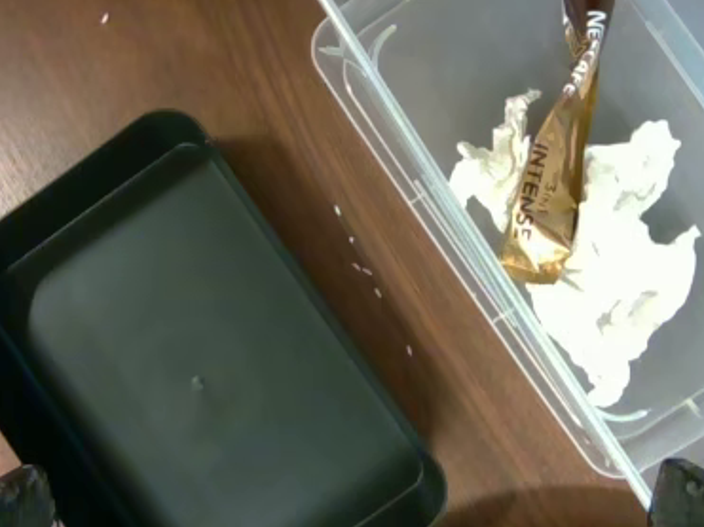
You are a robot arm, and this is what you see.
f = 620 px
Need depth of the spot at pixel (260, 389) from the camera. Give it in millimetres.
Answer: 367 millimetres
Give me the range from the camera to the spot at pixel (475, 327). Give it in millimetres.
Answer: 366 millimetres
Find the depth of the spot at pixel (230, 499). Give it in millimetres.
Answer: 365 millimetres
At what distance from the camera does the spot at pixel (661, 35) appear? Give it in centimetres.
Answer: 36.4 centimetres
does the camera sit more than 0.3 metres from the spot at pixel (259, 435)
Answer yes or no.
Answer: Yes
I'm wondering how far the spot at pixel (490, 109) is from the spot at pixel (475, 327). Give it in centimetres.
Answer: 13.0 centimetres
